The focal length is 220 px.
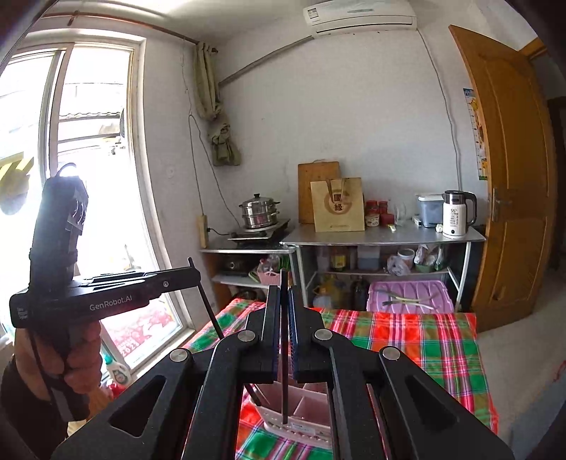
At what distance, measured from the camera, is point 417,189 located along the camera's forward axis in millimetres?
1256

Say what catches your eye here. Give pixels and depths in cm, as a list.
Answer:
- pink compartmented holder (301,410): 24.7 cm

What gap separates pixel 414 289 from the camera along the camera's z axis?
46.24 inches

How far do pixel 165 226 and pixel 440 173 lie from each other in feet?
6.17

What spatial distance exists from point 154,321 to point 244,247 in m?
1.27

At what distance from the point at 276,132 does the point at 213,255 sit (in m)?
1.07

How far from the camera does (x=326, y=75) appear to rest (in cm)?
125.3

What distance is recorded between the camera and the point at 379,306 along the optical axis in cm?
112.8

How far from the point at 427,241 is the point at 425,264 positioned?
414 mm

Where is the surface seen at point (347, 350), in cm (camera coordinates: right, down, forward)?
(2.4, 4.0, 6.8)

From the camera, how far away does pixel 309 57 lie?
1.24 meters

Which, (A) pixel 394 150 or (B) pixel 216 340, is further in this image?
(A) pixel 394 150

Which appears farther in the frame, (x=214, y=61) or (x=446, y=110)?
(x=214, y=61)

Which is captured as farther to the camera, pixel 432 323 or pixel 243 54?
pixel 243 54

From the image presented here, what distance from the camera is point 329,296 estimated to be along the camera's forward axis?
1.50 meters

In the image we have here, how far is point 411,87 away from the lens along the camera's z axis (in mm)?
1034

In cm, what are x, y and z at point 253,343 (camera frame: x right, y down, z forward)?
(-1.0, 4.0, 7.5)

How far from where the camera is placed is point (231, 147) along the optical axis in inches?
65.92
